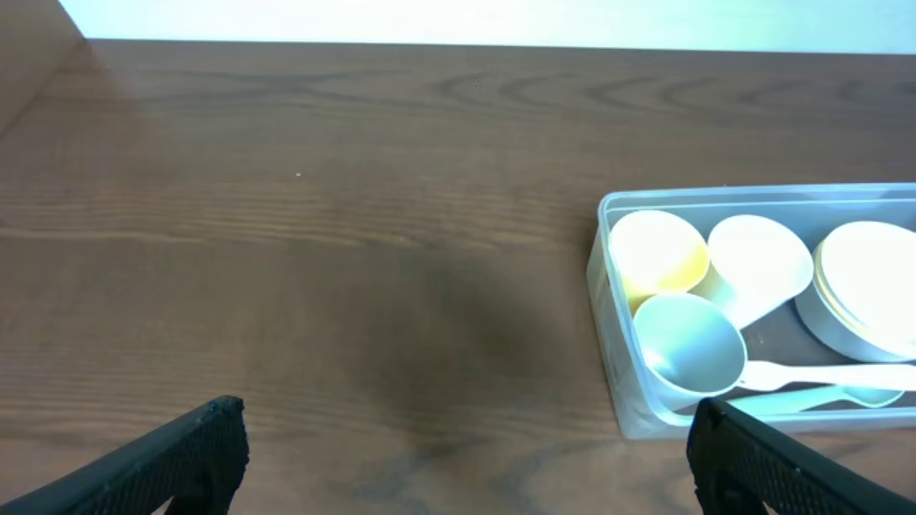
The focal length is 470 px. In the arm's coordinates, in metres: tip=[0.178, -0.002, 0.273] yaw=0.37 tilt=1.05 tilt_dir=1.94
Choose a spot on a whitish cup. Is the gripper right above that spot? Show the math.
Whitish cup: at (762, 265)
Where the gripper would land: below the picture
Gap right in the picture ≈ 0.231 m
Gap up in the picture ≈ 0.170 m
Picture right, in the arm's axes = (cos(yaw), sin(yaw)) = (cos(0.37), sin(0.37)) = (0.932, 0.362)
Picture up, in the arm's axes = (-sin(yaw), cos(yaw)) = (-0.362, 0.932)
Move = gap right * picture right + gap up * picture up = 0.231 * (0.932, 0.362) + 0.170 * (-0.362, 0.932) = (0.154, 0.242) m
Goal = tip + move = (0.178, -0.002) + (0.154, 0.242) = (0.332, 0.240) m
Length of the move = sqrt(0.154^2 + 0.242^2) = 0.287 m
Lined up (within 0.02 m)? 0.287 >= 0.02, so no
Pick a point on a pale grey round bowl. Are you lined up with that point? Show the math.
Pale grey round bowl: at (827, 328)
Where the gripper would land: below the picture
Gap right in the picture ≈ 0.309 m
Gap up in the picture ≈ 0.145 m
Picture right, in the arm's axes = (cos(yaw), sin(yaw)) = (cos(0.37), sin(0.37)) = (0.932, 0.362)
Picture up, in the arm's axes = (-sin(yaw), cos(yaw)) = (-0.362, 0.932)
Move = gap right * picture right + gap up * picture up = 0.309 * (0.932, 0.362) + 0.145 * (-0.362, 0.932) = (0.235, 0.247) m
Goal = tip + move = (0.178, -0.002) + (0.235, 0.247) = (0.413, 0.245) m
Length of the move = sqrt(0.235^2 + 0.247^2) = 0.341 m
Lined up (within 0.02 m)? 0.341 >= 0.02, so no
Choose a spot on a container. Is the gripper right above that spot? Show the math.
Container: at (812, 208)
Where the gripper would land: below the picture
Gap right in the picture ≈ 0.306 m
Gap up in the picture ≈ 0.238 m
Picture right, in the arm's axes = (cos(yaw), sin(yaw)) = (cos(0.37), sin(0.37)) = (0.932, 0.362)
Picture up, in the arm's axes = (-sin(yaw), cos(yaw)) = (-0.362, 0.932)
Move = gap right * picture right + gap up * picture up = 0.306 * (0.932, 0.362) + 0.238 * (-0.362, 0.932) = (0.199, 0.333) m
Goal = tip + move = (0.178, -0.002) + (0.199, 0.333) = (0.377, 0.331) m
Length of the move = sqrt(0.199^2 + 0.333^2) = 0.388 m
Lined up (within 0.02 m)? 0.388 >= 0.02, so no
